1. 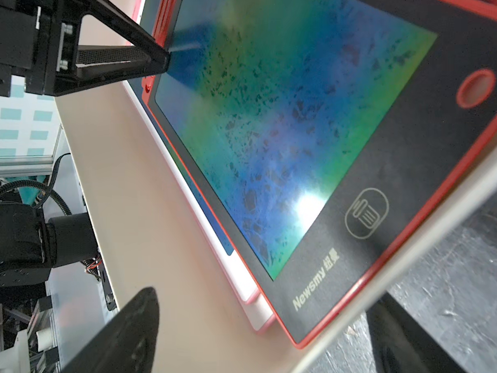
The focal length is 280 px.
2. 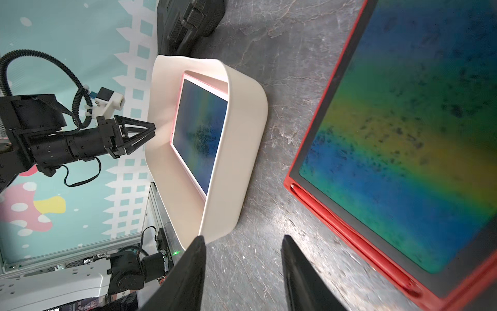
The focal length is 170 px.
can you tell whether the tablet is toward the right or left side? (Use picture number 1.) right
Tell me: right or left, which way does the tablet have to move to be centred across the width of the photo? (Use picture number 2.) left
